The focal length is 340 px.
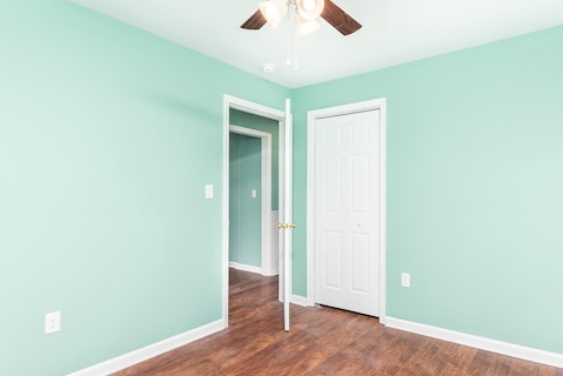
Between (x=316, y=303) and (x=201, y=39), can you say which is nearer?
(x=201, y=39)

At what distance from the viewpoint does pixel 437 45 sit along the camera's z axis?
257cm

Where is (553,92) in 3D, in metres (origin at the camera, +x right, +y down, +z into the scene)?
(1.93, -0.68, 2.20)

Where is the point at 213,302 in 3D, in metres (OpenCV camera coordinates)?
(-0.58, 1.00, 3.03)

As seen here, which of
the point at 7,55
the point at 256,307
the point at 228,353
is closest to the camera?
the point at 7,55

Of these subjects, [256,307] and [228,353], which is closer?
[228,353]

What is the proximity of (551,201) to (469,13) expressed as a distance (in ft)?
4.65

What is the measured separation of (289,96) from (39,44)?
7.43ft

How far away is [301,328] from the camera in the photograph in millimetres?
3037

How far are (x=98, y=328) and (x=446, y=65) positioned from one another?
3.25 metres

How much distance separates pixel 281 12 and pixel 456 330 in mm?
2667

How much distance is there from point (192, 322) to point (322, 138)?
2.15m

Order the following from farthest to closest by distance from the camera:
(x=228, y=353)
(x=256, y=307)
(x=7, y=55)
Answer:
(x=256, y=307), (x=228, y=353), (x=7, y=55)

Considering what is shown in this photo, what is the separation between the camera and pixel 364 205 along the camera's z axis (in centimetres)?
327

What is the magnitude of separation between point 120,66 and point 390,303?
114 inches

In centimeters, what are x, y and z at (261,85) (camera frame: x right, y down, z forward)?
(-19, -105, 349)

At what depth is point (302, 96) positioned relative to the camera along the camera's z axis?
3.76m

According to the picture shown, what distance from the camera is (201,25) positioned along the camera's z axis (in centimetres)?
247

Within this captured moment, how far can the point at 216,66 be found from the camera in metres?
3.08

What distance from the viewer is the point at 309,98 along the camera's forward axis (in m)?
3.70

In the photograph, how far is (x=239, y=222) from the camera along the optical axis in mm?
5492

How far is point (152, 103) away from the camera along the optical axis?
2650 millimetres

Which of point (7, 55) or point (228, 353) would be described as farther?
point (228, 353)
